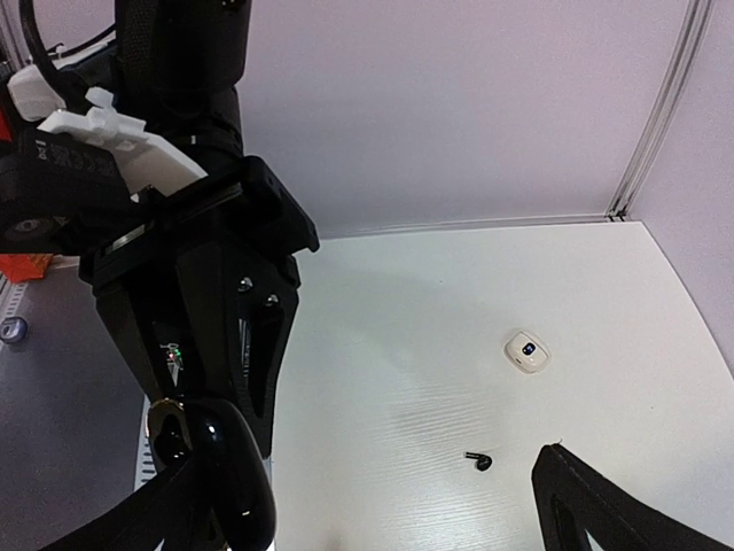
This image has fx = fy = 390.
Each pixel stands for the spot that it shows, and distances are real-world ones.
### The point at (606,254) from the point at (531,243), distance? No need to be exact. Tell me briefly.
Just about 6 in.

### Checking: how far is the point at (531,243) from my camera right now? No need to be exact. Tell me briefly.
24 in.

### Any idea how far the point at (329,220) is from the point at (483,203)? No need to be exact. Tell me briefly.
Around 11 in.

